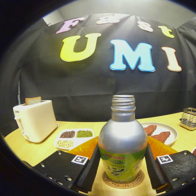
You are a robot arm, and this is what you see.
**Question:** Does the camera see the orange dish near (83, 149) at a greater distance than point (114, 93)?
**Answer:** No.

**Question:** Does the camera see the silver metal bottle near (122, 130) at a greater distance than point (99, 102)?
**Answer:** No.

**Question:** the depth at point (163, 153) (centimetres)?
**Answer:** 6.1 centimetres.

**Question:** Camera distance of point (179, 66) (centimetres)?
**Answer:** 48.5 centimetres.

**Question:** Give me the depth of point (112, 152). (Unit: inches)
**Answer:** 3.2 inches.

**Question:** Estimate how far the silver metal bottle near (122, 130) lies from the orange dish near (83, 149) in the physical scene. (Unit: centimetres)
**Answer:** 6.1 centimetres.

